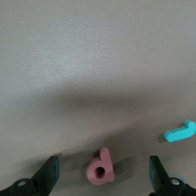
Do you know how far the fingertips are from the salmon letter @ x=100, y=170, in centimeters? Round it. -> My estimate: 1 centimeter.
